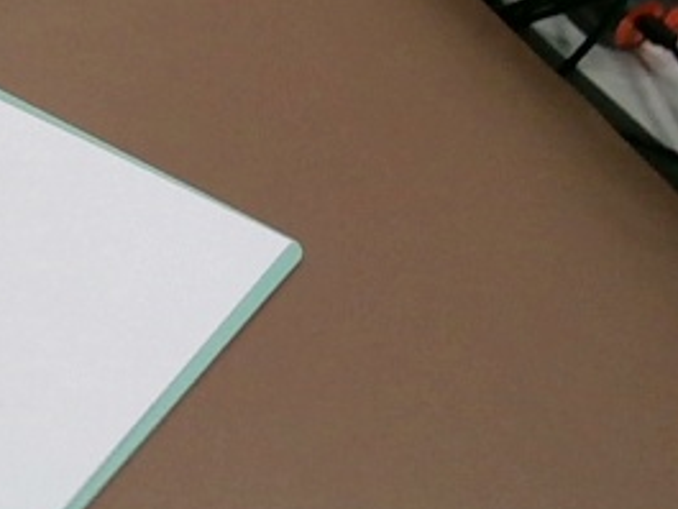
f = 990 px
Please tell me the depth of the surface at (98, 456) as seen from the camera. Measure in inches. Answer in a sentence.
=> Looking through the camera, the surface at (98, 456) is about 14.8 inches away.
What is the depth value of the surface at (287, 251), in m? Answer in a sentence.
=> The surface at (287, 251) lies at roughly 0.451 meters from the camera.
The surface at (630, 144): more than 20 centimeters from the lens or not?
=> yes
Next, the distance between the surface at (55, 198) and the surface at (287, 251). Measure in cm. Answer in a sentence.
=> Taking depth into account, the surface at (55, 198) and the surface at (287, 251) are 11.6 centimeters apart.
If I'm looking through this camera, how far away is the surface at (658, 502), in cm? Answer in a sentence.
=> The camera is separated from the surface at (658, 502) by 38.8 centimeters.
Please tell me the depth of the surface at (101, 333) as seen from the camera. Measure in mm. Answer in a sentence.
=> Relative to the camera, the surface at (101, 333) sits at a depth of 414 millimeters.
